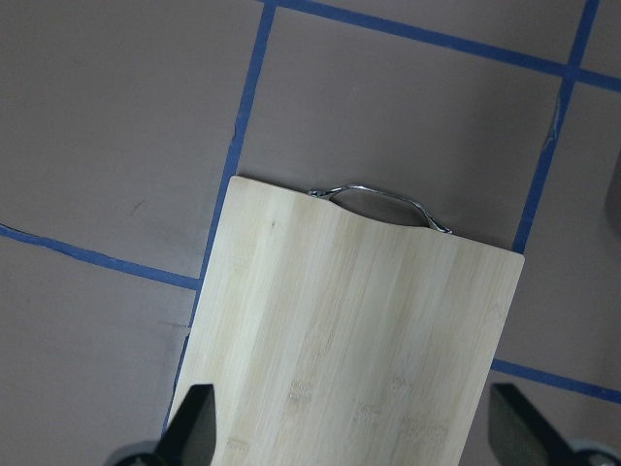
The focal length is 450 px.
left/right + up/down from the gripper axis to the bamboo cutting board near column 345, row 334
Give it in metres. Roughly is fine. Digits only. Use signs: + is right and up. 0.01, -0.04
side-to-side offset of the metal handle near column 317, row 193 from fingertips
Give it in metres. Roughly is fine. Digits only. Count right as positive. -0.01
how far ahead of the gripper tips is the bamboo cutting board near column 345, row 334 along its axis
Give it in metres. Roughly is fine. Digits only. 0.20
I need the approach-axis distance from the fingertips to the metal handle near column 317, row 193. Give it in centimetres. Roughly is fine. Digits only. 21
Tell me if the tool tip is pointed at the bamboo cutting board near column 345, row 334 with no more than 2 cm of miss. no
